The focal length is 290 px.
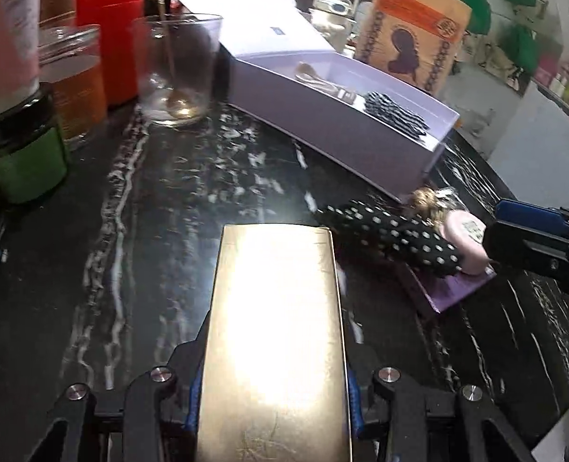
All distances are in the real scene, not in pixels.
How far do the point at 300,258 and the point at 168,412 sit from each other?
6.9 centimetres

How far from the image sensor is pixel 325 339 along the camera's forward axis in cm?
8.6

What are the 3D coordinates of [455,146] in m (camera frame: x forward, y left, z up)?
(0.398, -0.277, 0.139)

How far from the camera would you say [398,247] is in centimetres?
16.8

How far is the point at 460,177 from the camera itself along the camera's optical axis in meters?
0.321

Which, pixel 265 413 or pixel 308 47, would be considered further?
pixel 308 47

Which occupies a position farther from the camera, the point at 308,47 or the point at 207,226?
the point at 308,47

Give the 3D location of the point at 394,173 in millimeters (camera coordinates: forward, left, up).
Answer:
(235, -95, 50)

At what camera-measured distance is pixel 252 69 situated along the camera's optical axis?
0.875 ft

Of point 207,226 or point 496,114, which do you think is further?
point 496,114

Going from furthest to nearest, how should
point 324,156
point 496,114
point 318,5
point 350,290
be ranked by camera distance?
point 496,114 → point 318,5 → point 324,156 → point 350,290

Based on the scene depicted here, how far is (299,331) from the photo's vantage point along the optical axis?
3.42 inches

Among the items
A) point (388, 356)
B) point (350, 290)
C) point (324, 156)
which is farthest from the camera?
point (324, 156)

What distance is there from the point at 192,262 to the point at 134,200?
7.0 cm

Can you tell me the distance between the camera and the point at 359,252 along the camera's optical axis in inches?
7.59

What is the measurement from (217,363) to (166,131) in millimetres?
241

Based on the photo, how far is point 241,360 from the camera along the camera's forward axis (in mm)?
79

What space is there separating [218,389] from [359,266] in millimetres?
135

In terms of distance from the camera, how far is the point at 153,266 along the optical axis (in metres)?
0.155

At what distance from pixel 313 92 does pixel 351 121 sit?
0.044 meters

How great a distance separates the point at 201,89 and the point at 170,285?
0.639ft

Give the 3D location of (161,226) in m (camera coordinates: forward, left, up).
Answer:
(0.176, 0.079, 0.003)

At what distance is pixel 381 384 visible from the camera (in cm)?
7.1
